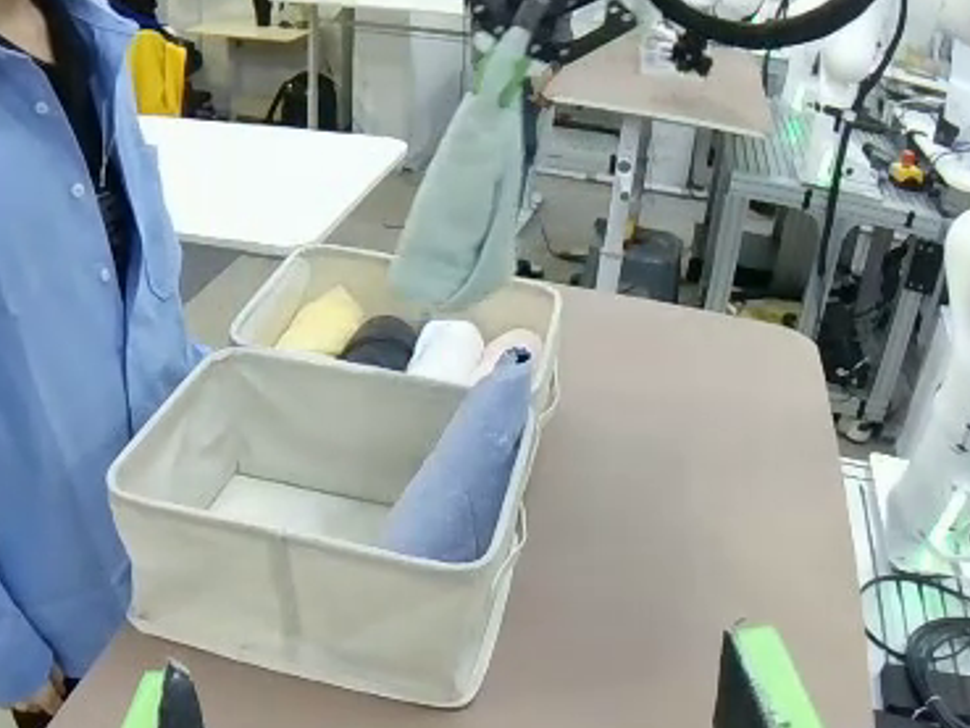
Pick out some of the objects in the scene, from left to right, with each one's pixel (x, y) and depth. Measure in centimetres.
- white table: [235, 35], 371.5 cm
- white table: [240, 187], 159.1 cm
- beige fabric storage bin: [251, 511], 83.9 cm
- beige fabric storage bin: [308, 274], 100.4 cm
- yellow rolled cloth: [327, 324], 98.2 cm
- dark gray rolled cloth: [390, 342], 95.5 cm
- blue folded cloth: [450, 511], 68.4 cm

